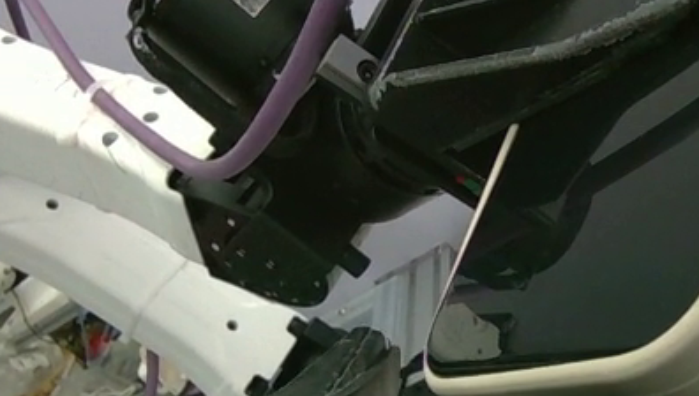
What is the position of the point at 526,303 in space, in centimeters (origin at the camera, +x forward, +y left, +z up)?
(11.2, -2.7, -1.6)

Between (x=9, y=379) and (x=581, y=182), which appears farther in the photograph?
(x=9, y=379)

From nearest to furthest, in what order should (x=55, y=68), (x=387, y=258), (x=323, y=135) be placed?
(x=323, y=135) < (x=55, y=68) < (x=387, y=258)

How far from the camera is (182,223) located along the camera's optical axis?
339mm

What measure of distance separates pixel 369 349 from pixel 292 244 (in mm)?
177

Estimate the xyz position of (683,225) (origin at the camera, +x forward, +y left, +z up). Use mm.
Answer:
(86, -40, -3)

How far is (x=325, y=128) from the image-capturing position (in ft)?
0.890

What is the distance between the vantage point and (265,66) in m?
0.254

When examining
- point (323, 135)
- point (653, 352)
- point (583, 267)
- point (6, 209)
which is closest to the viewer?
point (653, 352)

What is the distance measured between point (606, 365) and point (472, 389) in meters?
0.031

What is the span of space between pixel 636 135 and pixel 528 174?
0.097ft

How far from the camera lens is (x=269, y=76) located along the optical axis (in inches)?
10.07

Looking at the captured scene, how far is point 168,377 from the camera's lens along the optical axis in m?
0.898

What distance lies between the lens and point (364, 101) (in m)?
0.181

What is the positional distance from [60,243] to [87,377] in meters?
0.731

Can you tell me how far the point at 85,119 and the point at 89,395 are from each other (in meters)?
0.808

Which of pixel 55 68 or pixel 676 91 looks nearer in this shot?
pixel 676 91

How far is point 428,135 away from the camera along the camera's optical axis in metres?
0.174

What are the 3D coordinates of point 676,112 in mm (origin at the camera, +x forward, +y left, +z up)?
(101, -45, 12)

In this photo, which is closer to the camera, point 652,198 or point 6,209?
point 652,198

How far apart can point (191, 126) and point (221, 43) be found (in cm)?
9.2

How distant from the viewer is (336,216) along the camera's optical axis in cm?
30.1

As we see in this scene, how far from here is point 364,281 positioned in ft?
2.689
